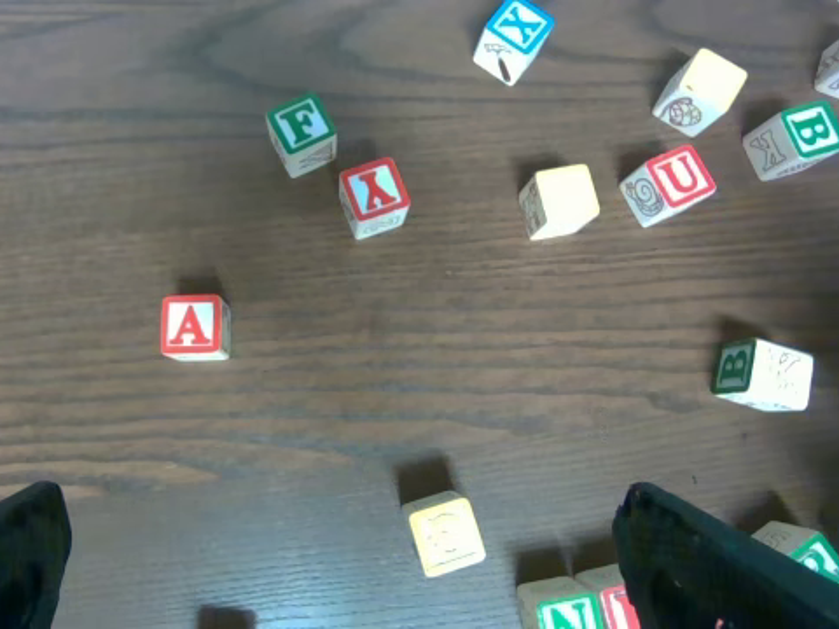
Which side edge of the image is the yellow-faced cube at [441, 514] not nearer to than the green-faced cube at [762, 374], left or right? right
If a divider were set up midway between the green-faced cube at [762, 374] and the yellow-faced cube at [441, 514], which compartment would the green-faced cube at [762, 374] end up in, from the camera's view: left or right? right
